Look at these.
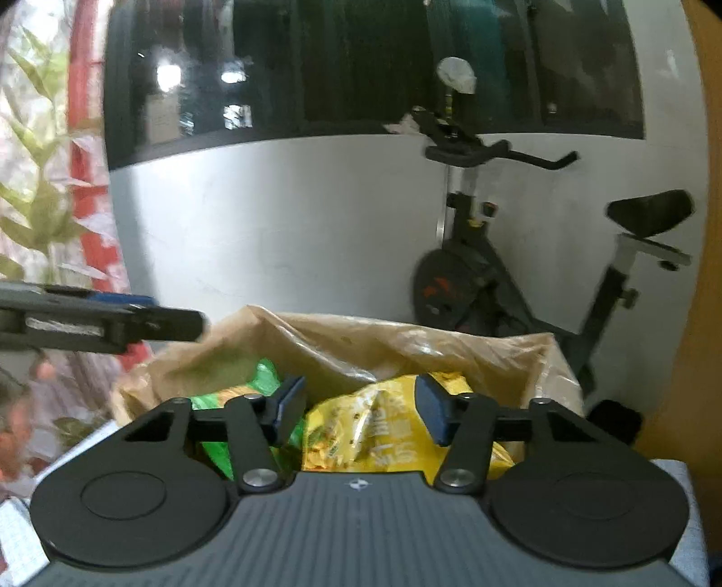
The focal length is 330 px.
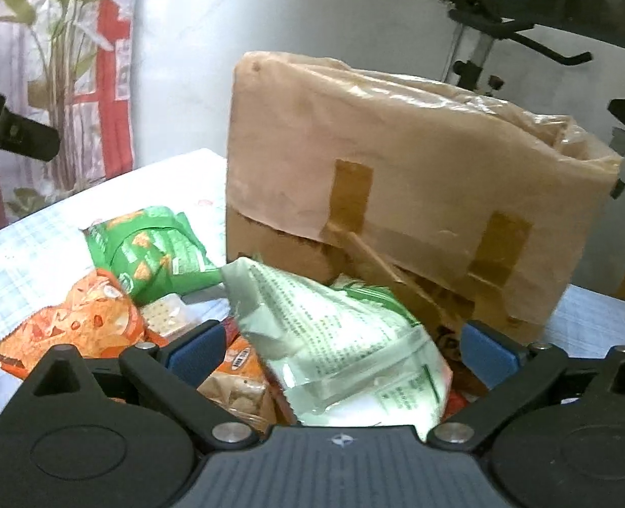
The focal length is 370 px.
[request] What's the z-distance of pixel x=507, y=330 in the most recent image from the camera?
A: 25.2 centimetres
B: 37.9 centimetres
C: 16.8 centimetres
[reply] A
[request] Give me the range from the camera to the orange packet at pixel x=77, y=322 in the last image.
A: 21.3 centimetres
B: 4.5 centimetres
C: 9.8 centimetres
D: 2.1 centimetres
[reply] A
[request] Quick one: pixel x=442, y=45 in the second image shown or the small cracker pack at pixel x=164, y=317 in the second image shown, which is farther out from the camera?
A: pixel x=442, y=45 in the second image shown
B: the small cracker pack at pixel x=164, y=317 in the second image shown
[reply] A
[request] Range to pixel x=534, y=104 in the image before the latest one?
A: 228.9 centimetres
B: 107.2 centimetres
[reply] B
